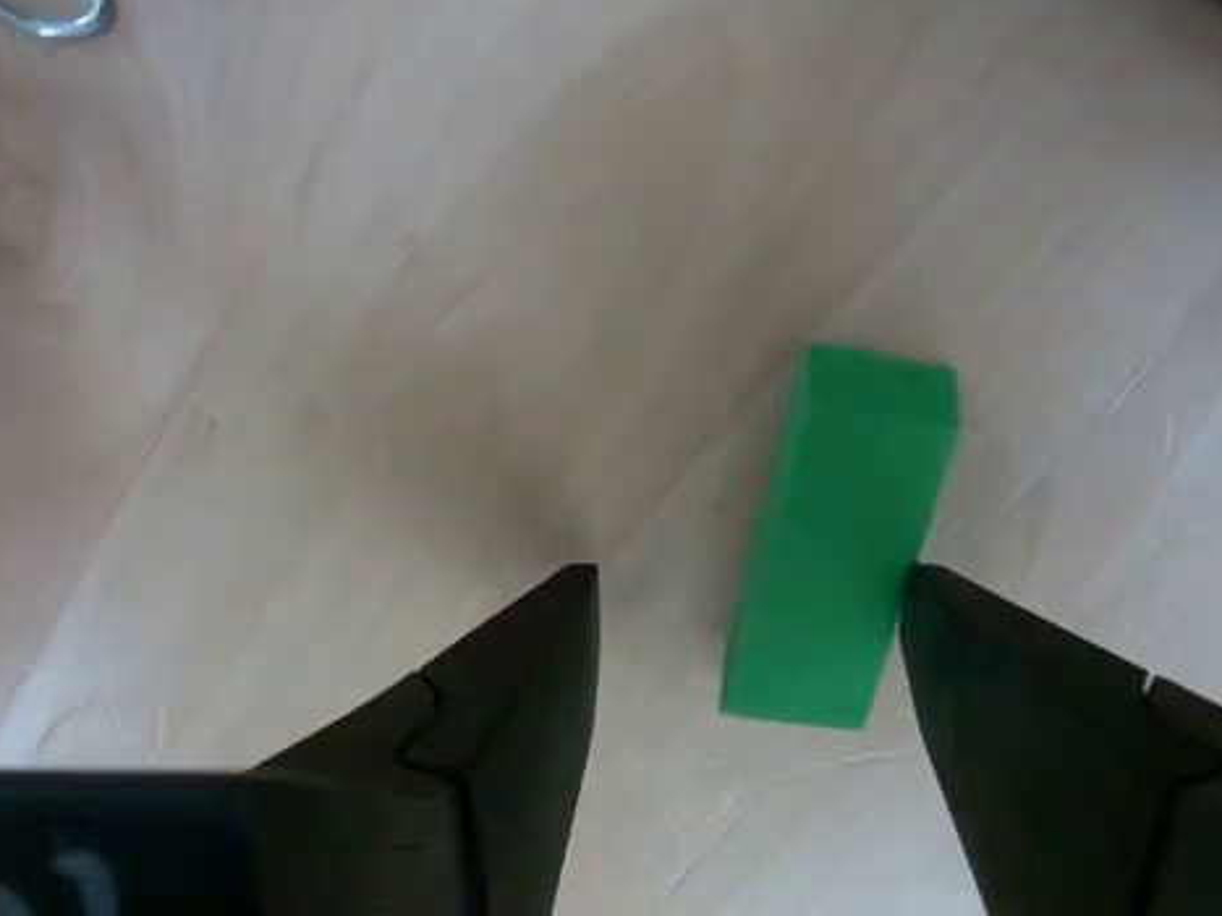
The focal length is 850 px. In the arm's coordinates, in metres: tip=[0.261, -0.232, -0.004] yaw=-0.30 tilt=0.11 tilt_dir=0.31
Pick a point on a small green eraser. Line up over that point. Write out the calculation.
Small green eraser: at (841, 535)
Going straight down, the gripper lands at: (729, 601)
Error right in the image ≈ 0.013 m
Error up in the image ≈ 0.010 m
Image right, in the arm's axes = (cos(yaw), sin(yaw)) = (cos(-0.30), sin(-0.30)) = (0.955, -0.296)
Image up, in the arm's axes = (-sin(yaw), cos(yaw)) = (0.296, 0.955)
Move = error right * image right + error up * image up = 0.013 * (0.955, -0.296) + 0.010 * (0.296, 0.955) = (0.015, 0.006) m
New position = tip + move = (0.261, -0.232) + (0.015, 0.006) = (0.276, -0.226) m
Length of the move = sqrt(0.015^2 + 0.006^2) = 0.016 m
Lined up before moving (within 0.02 m)? 0.016 < 0.02, so yes
